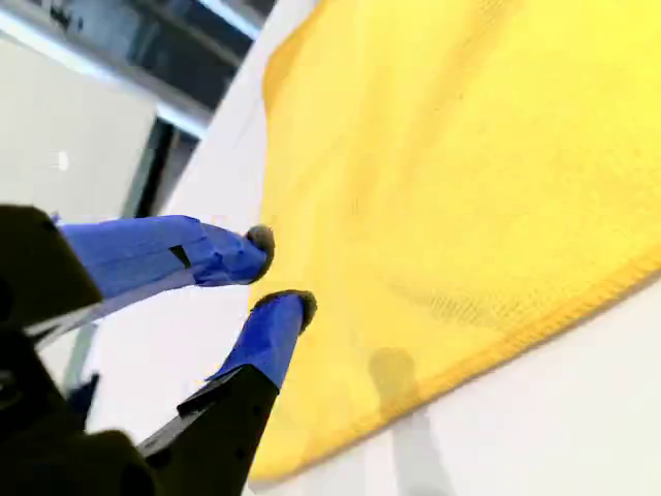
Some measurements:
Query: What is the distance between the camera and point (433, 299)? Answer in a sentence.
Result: That's 177 mm.
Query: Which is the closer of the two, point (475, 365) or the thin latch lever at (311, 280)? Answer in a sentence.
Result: I'd need a view that shows the thin latch lever, and this one doesn't.
